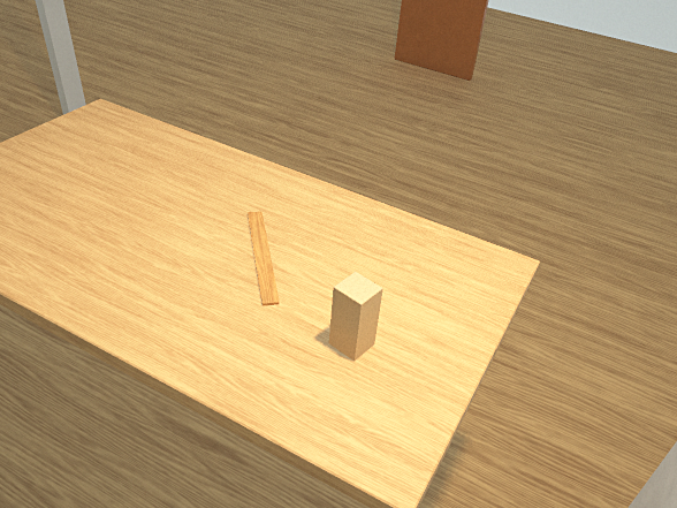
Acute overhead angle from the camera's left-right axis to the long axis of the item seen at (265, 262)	78 degrees
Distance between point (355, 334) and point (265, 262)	0.24 meters
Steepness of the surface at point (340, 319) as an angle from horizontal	90 degrees
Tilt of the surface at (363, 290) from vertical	90 degrees
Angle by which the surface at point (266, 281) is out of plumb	89 degrees
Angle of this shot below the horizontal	38 degrees
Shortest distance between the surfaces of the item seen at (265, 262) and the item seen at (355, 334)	0.10 meters
